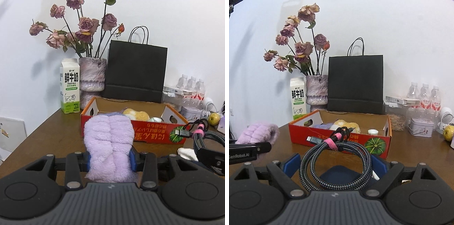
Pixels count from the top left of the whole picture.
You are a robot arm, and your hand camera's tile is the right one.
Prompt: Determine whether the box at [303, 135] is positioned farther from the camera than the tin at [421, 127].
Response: no

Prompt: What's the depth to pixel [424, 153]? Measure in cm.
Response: Approximately 34.3 cm.

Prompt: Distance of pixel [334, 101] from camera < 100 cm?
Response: yes

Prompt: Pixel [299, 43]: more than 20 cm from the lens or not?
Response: yes

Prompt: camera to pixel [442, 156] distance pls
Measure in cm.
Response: 31.2 cm, roughly.

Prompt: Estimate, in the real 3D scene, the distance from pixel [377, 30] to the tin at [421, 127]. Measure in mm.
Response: That's roughly 517 mm.

